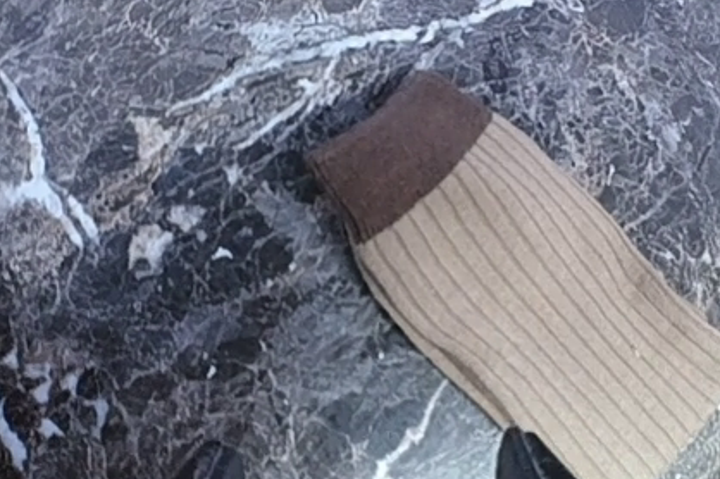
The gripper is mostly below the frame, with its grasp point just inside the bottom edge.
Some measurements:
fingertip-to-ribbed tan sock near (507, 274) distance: 10.2 cm
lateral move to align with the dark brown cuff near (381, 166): 0.5 cm to the right
